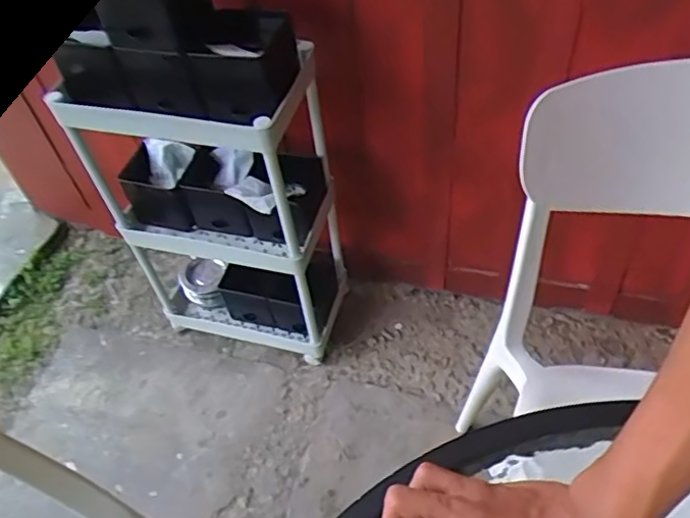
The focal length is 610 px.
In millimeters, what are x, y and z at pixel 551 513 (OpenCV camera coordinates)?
(121, 148, 357)

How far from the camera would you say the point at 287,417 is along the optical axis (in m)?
1.198

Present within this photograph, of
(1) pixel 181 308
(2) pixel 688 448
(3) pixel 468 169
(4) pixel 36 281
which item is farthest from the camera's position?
(4) pixel 36 281

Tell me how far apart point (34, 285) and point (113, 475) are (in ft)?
1.916

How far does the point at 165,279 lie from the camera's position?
151.4 cm

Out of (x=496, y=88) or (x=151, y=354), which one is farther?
(x=151, y=354)

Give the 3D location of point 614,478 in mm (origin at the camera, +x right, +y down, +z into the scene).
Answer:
(144, 118, 329)

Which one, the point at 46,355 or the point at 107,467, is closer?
the point at 107,467

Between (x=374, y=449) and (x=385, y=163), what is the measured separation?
55.6 cm

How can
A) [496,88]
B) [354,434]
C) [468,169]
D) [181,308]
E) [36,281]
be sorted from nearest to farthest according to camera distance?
[496,88]
[468,169]
[354,434]
[181,308]
[36,281]

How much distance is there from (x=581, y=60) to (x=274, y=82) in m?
0.447

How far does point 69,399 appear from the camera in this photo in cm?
127.5

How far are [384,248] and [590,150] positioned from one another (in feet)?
2.393

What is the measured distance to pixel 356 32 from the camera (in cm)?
92.5

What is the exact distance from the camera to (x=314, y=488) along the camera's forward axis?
109.4 centimetres

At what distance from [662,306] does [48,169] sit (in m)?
1.349

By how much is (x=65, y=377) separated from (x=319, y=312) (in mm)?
583

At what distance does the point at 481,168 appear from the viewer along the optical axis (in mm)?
1041

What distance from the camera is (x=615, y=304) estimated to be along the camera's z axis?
1221 mm

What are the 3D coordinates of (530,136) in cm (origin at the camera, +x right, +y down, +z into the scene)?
(17.5, -11.6, 57.8)

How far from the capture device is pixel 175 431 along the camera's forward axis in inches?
46.95

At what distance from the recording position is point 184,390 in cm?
125.0

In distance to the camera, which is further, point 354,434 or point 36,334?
point 36,334
